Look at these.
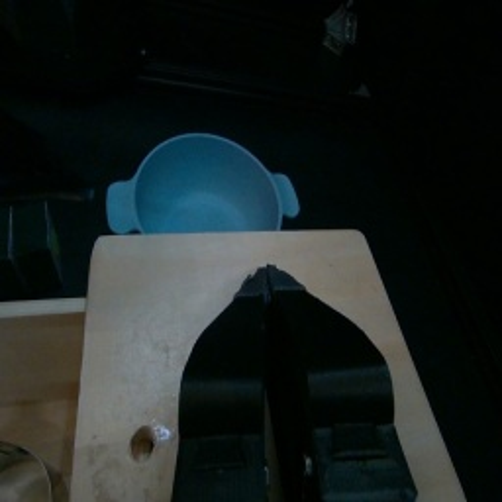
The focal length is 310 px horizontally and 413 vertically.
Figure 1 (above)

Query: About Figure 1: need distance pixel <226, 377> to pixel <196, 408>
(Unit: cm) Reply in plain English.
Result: Estimated: 0.8 centimeters.
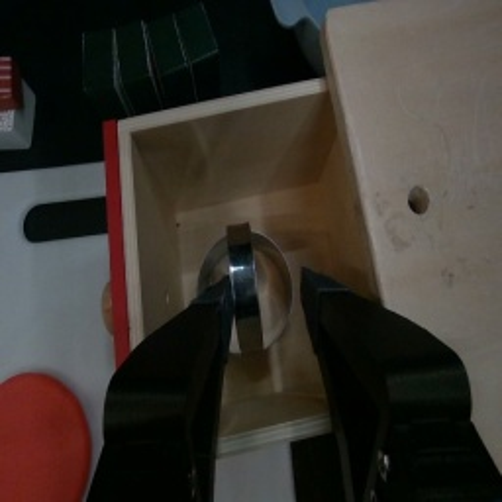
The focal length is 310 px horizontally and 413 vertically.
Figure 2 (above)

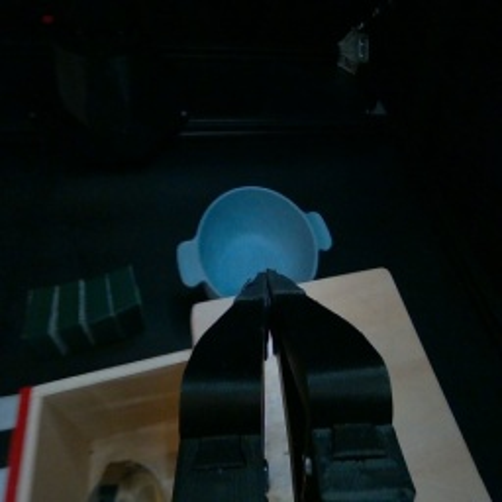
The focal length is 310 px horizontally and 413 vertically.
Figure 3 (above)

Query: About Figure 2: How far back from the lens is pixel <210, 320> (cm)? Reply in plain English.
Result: Close to 9.9 centimeters.
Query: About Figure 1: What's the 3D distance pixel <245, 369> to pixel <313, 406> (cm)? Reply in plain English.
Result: 1.7 centimeters
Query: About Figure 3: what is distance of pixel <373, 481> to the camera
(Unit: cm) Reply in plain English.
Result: Its depth is about 6.4 centimeters.
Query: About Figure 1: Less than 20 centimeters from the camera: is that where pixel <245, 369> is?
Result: Yep.
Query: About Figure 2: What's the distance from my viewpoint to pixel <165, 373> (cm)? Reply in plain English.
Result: 7.5 centimeters or so.
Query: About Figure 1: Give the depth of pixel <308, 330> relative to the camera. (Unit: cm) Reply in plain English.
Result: About 8.9 centimeters from the camera.
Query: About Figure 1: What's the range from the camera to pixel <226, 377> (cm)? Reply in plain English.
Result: The depth is 7.3 centimeters.
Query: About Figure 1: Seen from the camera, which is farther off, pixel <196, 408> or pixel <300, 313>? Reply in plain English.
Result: Pixel <300, 313> is the more distant one.
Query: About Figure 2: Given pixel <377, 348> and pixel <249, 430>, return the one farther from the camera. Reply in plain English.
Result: Probably pixel <249, 430>.
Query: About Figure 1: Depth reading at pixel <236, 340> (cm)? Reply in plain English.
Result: Roughly 8.6 centimeters from the viewpoint.
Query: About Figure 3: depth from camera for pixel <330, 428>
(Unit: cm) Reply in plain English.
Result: It's 7.1 centimeters away.
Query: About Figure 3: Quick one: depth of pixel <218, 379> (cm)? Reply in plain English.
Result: Depth: 7.3 centimeters.
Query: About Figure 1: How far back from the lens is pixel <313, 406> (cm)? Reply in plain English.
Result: Estimated at 7.1 centimeters.
